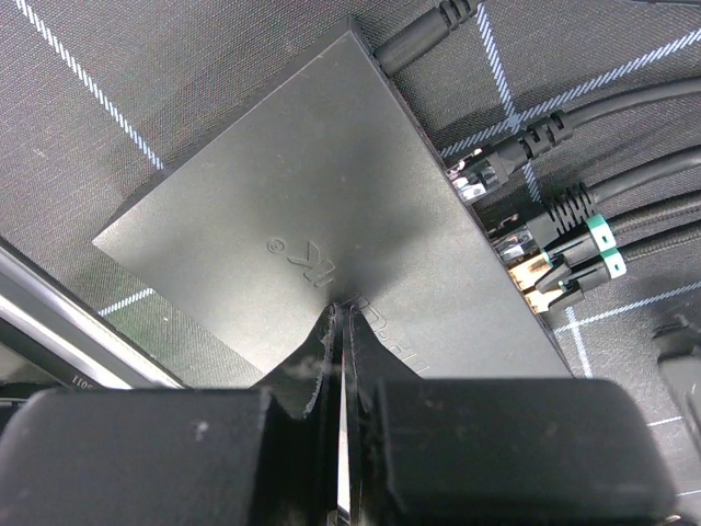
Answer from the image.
Question: Give an estimate of the distance between the surface at column 297, row 338 and the surface at column 302, row 140. Measure in inches. Number only.
Answer: 2.9

Question: Give me the range from the camera to the surface at column 537, row 206. Measure in inches. Number only.
Answer: 5.9

Question: I'd like the distance from the camera to the surface at column 615, row 121. Measure in inches. Number only.
Answer: 5.3

Question: Tell me the distance between the camera and the surface at column 573, row 156. Measure in inches. Number only.
Answer: 5.5

